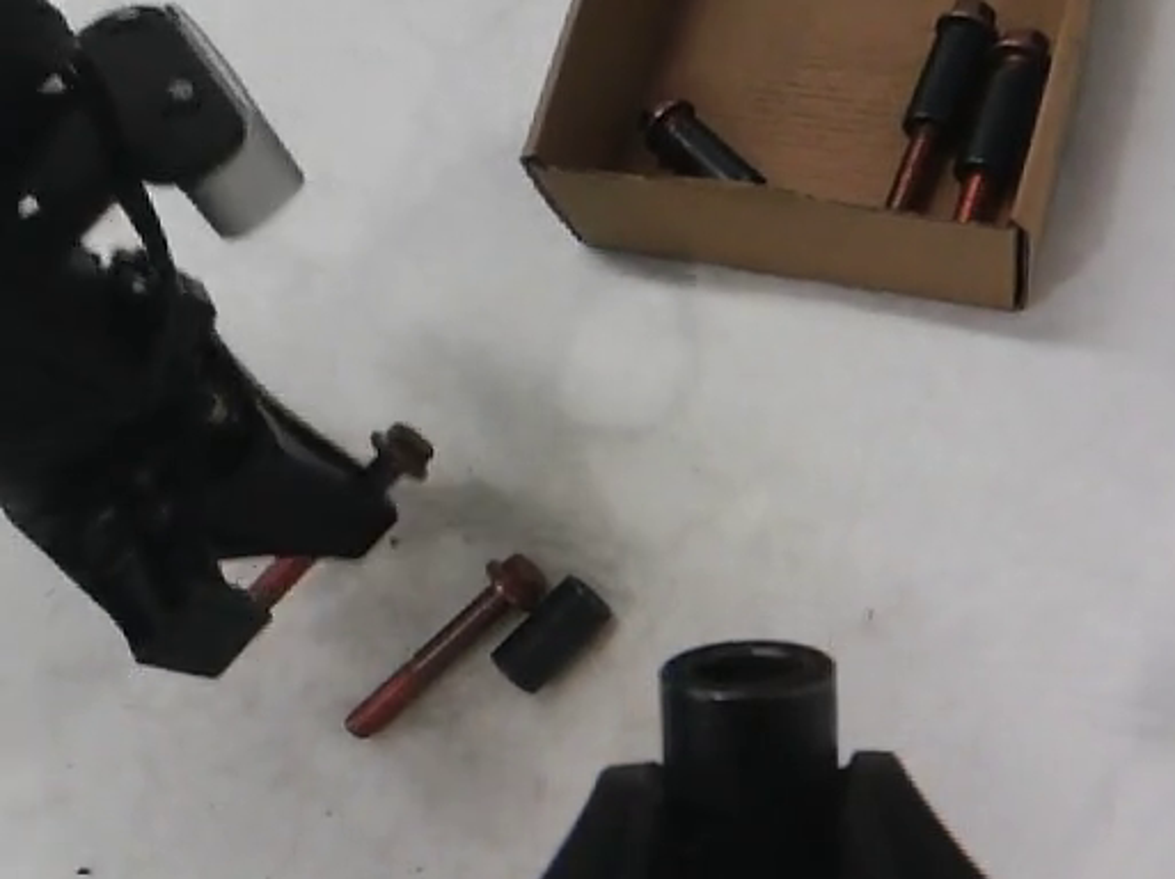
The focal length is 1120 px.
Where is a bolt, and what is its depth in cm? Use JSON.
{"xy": [516, 582], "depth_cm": 33.6}
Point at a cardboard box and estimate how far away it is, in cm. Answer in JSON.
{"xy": [802, 81], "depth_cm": 36.9}
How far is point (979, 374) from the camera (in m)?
0.334
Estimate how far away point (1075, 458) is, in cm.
32.0
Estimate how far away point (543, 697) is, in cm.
34.1
